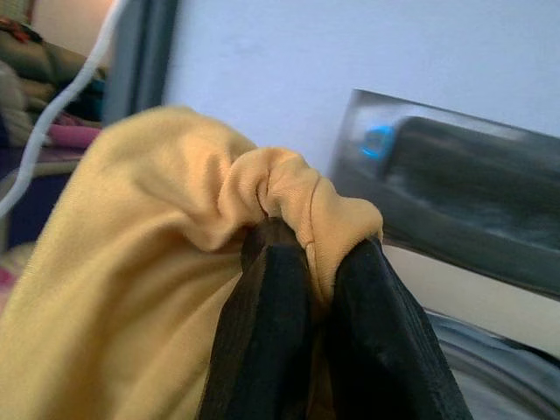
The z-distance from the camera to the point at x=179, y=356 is 7.4 cm.
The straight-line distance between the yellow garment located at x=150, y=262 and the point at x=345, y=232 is 5.0 cm.
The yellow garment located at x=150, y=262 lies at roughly 8.9 cm from the camera.
